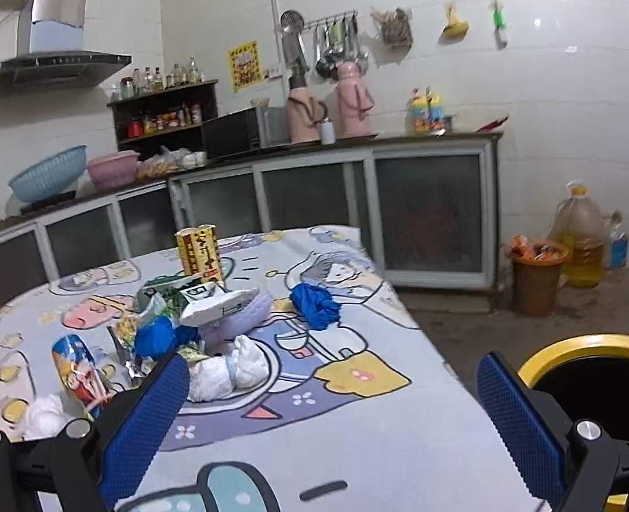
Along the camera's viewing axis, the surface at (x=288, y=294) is 0.53 meters out.
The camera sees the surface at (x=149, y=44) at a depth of 2.31 meters.
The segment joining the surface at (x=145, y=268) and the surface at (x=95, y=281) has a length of 0.13 meters.
